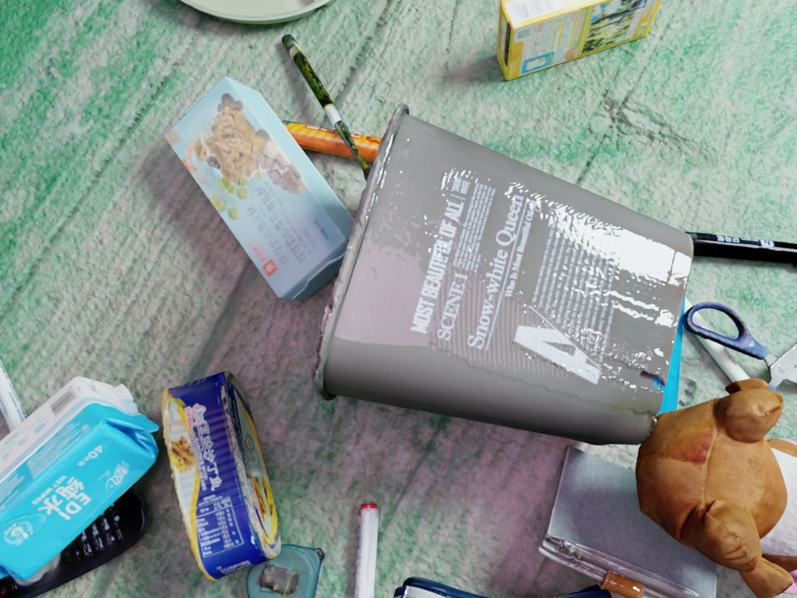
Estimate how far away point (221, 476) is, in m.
0.544
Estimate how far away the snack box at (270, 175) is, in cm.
61.6
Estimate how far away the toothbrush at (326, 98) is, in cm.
64.2
